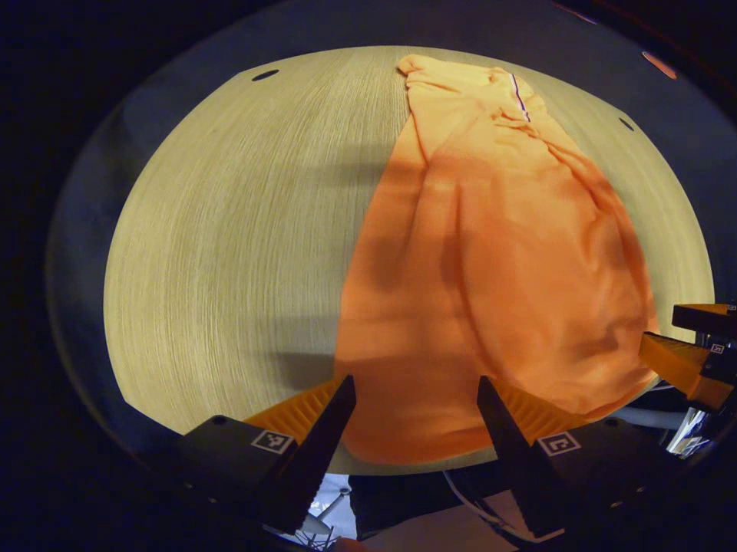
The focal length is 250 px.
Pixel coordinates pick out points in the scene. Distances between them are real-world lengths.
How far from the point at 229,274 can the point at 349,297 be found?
0.104 metres

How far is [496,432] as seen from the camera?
0.087 meters

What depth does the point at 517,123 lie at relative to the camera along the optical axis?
0.618ft

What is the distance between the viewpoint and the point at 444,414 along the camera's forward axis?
0.141 meters

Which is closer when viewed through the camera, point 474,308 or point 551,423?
point 551,423

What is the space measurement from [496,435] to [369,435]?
94 millimetres

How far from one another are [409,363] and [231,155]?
0.965 ft

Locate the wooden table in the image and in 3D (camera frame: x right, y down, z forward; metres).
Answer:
(232,230), at (-0.119, -0.044, 0.186)

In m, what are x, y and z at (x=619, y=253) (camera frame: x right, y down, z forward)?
(0.239, -0.028, 0.143)

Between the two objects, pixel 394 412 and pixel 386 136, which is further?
pixel 386 136

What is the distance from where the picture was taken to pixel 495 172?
0.571 ft

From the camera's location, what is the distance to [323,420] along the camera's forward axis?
9.6 centimetres

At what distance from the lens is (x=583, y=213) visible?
15.8 cm

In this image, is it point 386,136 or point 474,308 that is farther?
point 386,136

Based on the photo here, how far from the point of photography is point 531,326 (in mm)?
144

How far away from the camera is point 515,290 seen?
5.96 inches

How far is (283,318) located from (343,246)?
7.2 cm

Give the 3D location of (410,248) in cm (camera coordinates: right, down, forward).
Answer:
(2.9, -2.2, 16.8)

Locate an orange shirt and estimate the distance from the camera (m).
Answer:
(494, 253), 0.158 m
